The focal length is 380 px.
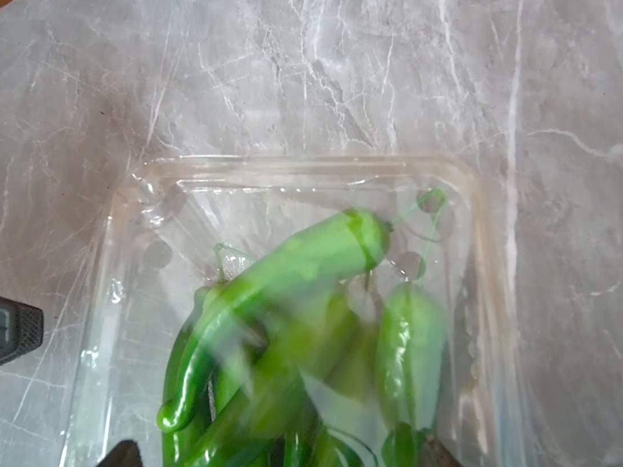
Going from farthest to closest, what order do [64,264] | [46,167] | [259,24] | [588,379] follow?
[259,24] > [46,167] > [64,264] > [588,379]

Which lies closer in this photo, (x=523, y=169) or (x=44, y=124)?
(x=523, y=169)

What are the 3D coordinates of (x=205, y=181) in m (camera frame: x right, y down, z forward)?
(-0.060, -0.027, 0.209)

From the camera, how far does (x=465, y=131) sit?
0.207 meters

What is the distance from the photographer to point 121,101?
9.20 inches

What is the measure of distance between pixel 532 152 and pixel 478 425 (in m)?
0.123

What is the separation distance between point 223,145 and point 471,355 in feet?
0.521

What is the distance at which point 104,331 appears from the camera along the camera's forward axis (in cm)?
18.2

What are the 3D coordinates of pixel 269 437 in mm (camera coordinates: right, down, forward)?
(-14, 63, 124)

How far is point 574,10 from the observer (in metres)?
0.230

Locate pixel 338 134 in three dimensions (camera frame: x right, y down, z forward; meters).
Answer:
(0.013, -0.050, 0.212)

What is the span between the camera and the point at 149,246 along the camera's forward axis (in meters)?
0.197

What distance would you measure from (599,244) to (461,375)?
0.275 feet

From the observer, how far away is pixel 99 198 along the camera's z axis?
0.688 feet

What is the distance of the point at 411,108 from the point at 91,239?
18.7cm

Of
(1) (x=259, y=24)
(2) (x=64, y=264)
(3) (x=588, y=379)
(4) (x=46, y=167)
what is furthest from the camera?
(1) (x=259, y=24)

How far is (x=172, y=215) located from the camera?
202 mm

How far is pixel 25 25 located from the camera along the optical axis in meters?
0.267

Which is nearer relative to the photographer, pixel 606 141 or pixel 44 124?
pixel 606 141

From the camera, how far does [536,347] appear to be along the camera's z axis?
0.551 feet

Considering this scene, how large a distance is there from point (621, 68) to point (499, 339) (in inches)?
5.90

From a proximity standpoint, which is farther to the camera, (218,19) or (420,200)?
(218,19)

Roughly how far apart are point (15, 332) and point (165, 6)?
0.752 ft
